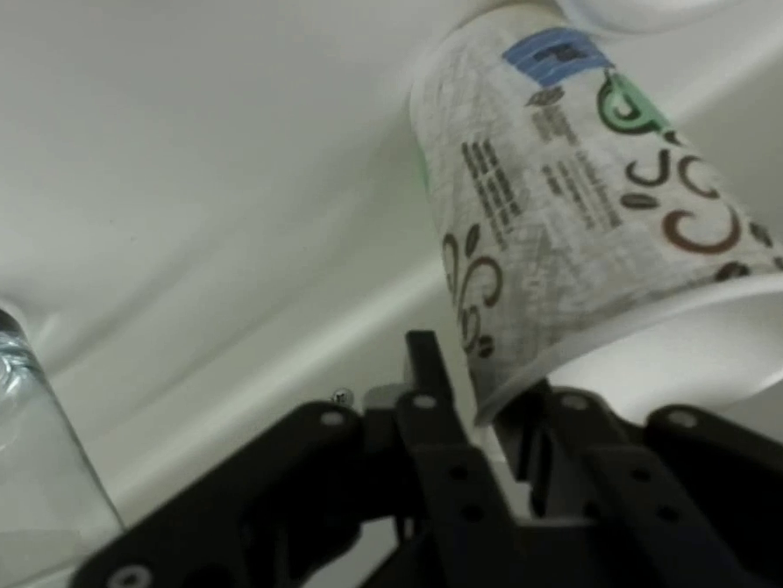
the paper cup at x=631, y=294 depth (from camera) (meters) = 0.124
length estimate for the paper cup at x=631, y=294 (meters) = 0.124
the paper cup at x=631, y=294 physical width (meters) = 0.071
